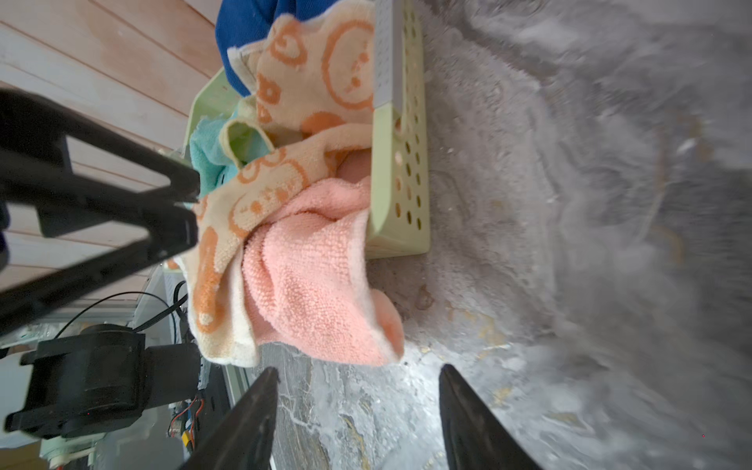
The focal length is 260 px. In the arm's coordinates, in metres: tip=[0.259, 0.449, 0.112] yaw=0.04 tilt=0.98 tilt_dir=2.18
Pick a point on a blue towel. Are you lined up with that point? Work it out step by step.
Blue towel: at (246, 18)
Where the gripper would land if lowered vertically: (450, 353)
Error right in the picture ~ -0.103 m
Error up in the picture ~ 0.244 m
Picture right, in the arm's axes = (cos(yaw), sin(yaw)) = (cos(0.04), sin(0.04)) = (0.999, 0.040)
Picture up, in the arm's axes = (-sin(yaw), cos(yaw)) = (-0.040, 0.999)
Move = error right * picture right + error up * picture up = -0.103 * (0.999, 0.040) + 0.244 * (-0.040, 0.999) = (-0.113, 0.240) m
Target = tip + move = (0.259, 0.449) + (-0.113, 0.240) = (0.146, 0.689) m
Length of the move = sqrt((-0.113)**2 + 0.240**2) = 0.265 m
Lined up (within 0.02 m)? 0.265 >= 0.02, so no
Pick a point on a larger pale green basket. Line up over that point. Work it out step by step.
Larger pale green basket: at (393, 217)
Where the gripper would land if lowered vertically: (450, 353)
Error right in the picture ~ 0.008 m (measured parallel to the ground, though from here the point appears left of the landing spot)
Error up in the picture ~ 0.063 m
Picture right, in the arm's axes = (cos(yaw), sin(yaw)) = (cos(0.04), sin(0.04)) = (0.999, 0.040)
Picture up, in the arm's axes = (-sin(yaw), cos(yaw)) = (-0.040, 0.999)
Move = error right * picture right + error up * picture up = 0.008 * (0.999, 0.040) + 0.063 * (-0.040, 0.999) = (0.005, 0.063) m
Target = tip + move = (0.259, 0.449) + (0.005, 0.063) = (0.264, 0.512) m
Length of the move = sqrt(0.005**2 + 0.063**2) = 0.063 m
Lined up before the move (within 0.02 m)? 0.063 >= 0.02, so no
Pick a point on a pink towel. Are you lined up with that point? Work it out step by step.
Pink towel: at (314, 307)
Where the gripper would land if lowered vertically: (450, 353)
Error right in the picture ~ -0.045 m
Error up in the picture ~ 0.026 m
Picture right, in the arm's axes = (cos(yaw), sin(yaw)) = (cos(0.04), sin(0.04)) = (0.999, 0.040)
Picture up, in the arm's axes = (-sin(yaw), cos(yaw)) = (-0.040, 0.999)
Move = error right * picture right + error up * picture up = -0.045 * (0.999, 0.040) + 0.026 * (-0.040, 0.999) = (-0.046, 0.024) m
Target = tip + move = (0.259, 0.449) + (-0.046, 0.024) = (0.213, 0.473) m
Length of the move = sqrt((-0.046)**2 + 0.024**2) = 0.052 m
Lined up (within 0.02 m)? 0.052 >= 0.02, so no
